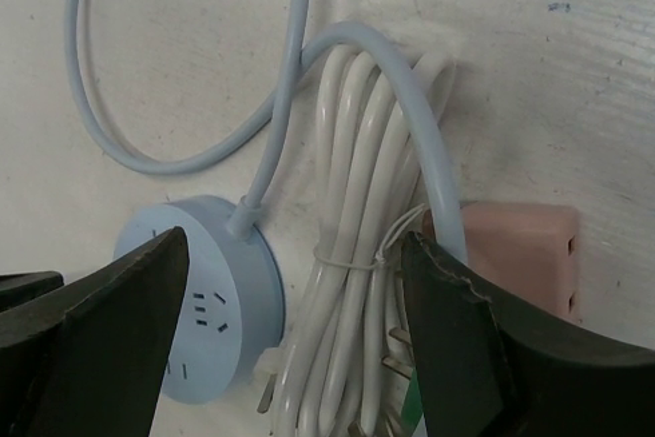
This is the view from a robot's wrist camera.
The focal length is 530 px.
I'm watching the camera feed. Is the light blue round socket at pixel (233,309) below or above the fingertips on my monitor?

below

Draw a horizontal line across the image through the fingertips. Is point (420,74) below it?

no

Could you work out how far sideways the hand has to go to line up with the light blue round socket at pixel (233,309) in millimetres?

30 millimetres left

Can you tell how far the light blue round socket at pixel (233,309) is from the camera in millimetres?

230 millimetres

